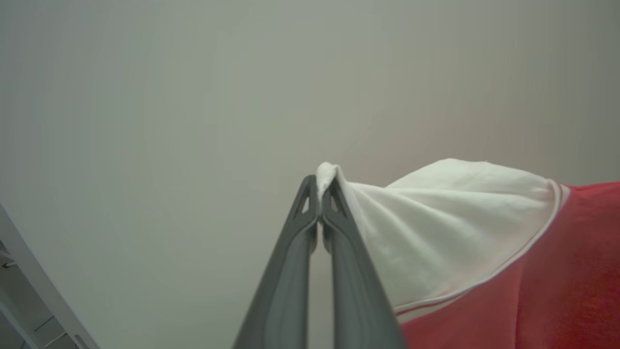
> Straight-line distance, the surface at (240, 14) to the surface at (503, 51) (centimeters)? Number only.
41.5
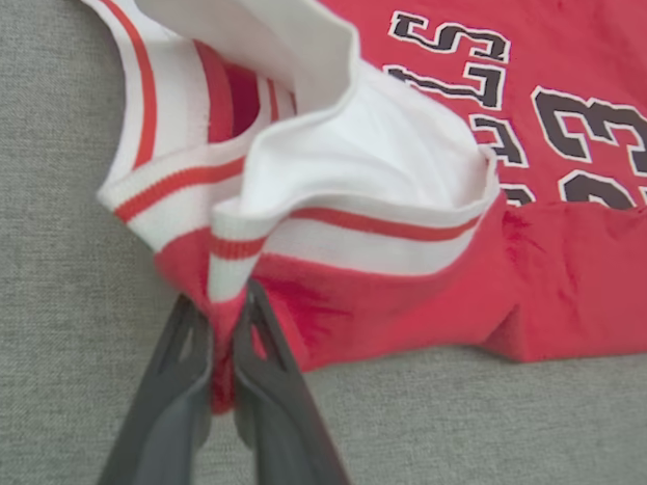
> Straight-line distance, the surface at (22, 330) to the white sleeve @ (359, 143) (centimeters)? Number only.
10.9
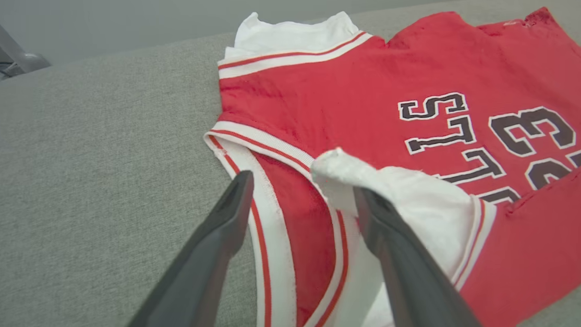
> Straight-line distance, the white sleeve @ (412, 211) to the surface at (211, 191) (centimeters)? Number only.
12.9
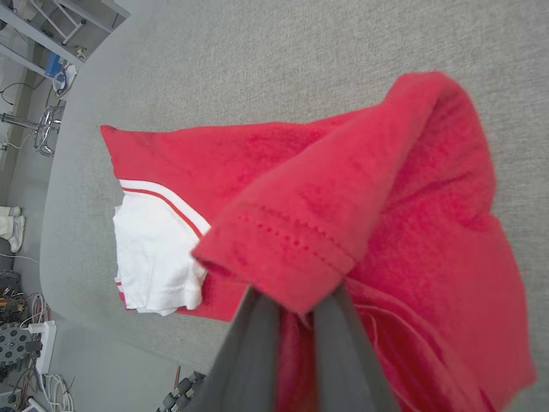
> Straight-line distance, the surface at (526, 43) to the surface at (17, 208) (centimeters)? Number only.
284.7
